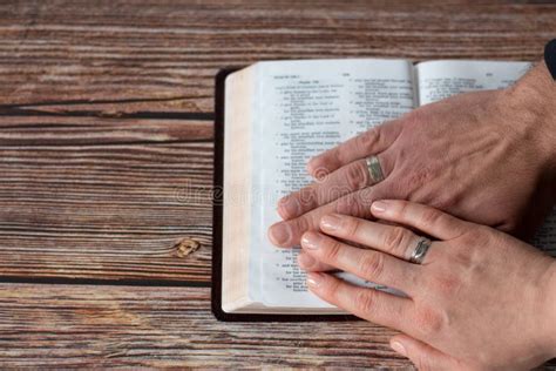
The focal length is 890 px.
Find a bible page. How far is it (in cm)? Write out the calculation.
Position in the image: (306, 134)
Opposite edges: (250, 291), (344, 61)
Size in pixels = √((344 − 250)² + (291 − 61)²) = 248 px
Physical size ≈ 17.5 cm
Distance = focal length × physical size / size in pixels = 890 × 17.5 / 248 = 62.8 cm
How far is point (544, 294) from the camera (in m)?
0.538
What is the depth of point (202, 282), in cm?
59.8
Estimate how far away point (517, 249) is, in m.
0.557
